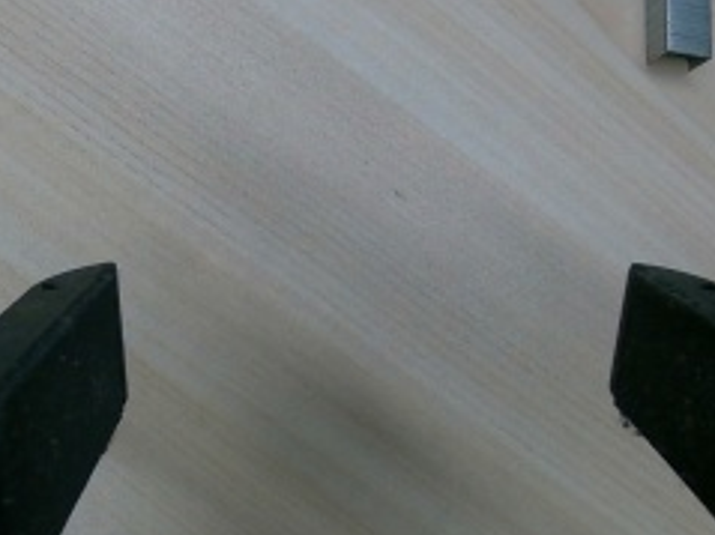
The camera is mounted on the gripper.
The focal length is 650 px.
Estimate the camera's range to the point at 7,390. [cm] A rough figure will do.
About 6 cm
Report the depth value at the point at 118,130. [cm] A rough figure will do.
About 14 cm
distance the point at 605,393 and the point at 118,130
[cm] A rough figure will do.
About 13 cm
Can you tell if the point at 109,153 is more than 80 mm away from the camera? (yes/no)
Yes
